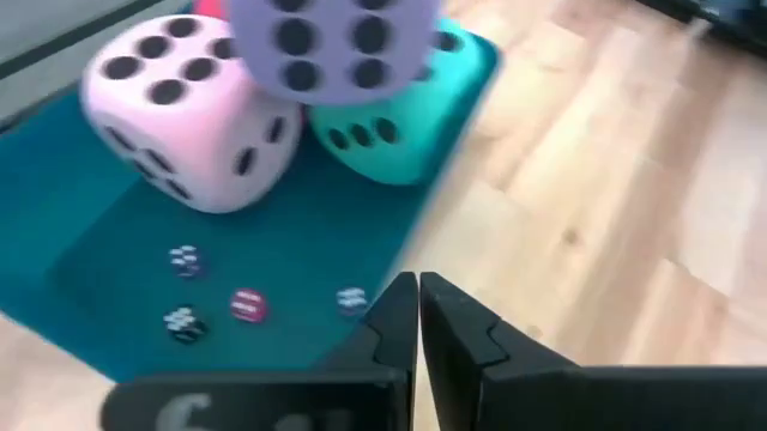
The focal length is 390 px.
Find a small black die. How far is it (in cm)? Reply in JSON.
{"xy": [185, 327], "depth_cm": 19.3}
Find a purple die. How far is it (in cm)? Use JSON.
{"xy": [331, 53], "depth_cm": 15.3}
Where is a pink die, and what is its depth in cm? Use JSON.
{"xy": [182, 114], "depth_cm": 17.2}
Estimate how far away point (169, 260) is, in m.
0.219
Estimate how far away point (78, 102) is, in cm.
19.6
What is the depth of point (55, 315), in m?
0.191
